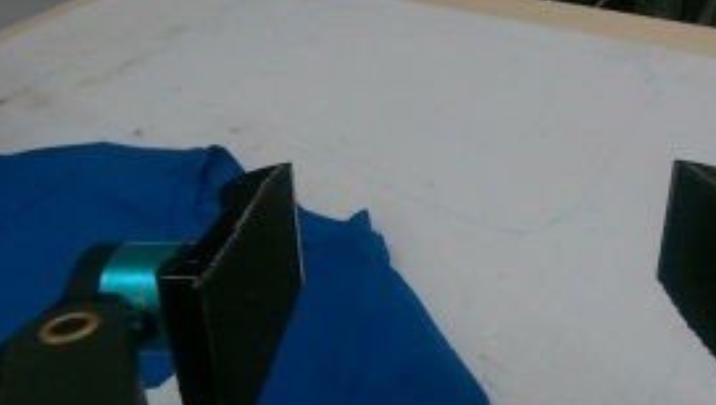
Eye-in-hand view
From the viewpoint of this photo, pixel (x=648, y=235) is 0.25 m away.
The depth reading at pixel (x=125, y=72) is 0.51 m.
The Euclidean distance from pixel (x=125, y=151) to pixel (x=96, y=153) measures 0.02 m.
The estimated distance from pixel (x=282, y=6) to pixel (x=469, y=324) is 0.41 m.
